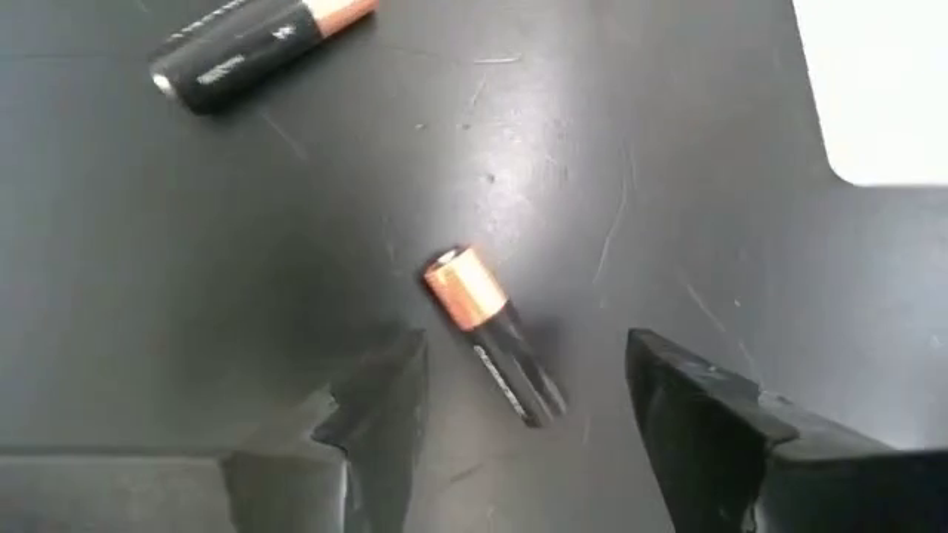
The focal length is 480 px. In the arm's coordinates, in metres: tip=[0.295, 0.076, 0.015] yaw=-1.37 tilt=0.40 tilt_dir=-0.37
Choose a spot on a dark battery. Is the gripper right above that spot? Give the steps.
Dark battery: at (459, 279)
Where the gripper would land: (507, 339)
Offset right in the image ≈ -0.012 m
Offset up in the image ≈ 0.015 m
Image right, in the arm's axes = (cos(yaw), sin(yaw)) = (cos(-1.37), sin(-1.37)) = (0.199, -0.980)
Image up, in the arm's axes = (-sin(yaw), cos(yaw)) = (0.980, 0.199)
Move = offset right × image right + offset up × image up = -0.012 × (0.199, -0.980) + 0.015 × (0.980, 0.199) = (0.012, 0.015) m
Goal = tip + move = (0.295, 0.076) + (0.012, 0.015) = (0.307, 0.091) m
Length of the move = √(0.012² + 0.015²) = 0.019 m
Lined up (within 0.02 m)? 0.019 < 0.02, so yes
